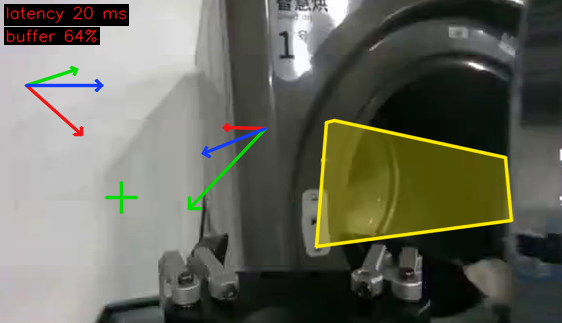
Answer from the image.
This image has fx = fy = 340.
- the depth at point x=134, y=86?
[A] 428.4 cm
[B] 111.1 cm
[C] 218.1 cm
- B
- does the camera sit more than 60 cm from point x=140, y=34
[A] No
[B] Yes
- B
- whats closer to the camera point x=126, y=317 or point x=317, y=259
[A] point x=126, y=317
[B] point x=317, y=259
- B
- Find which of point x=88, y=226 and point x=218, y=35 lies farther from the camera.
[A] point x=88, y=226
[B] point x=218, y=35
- A
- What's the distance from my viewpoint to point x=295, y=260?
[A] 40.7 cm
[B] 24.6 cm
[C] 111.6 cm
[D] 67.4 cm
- A
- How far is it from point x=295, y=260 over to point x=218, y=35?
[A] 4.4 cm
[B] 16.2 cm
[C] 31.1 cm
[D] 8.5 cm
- C
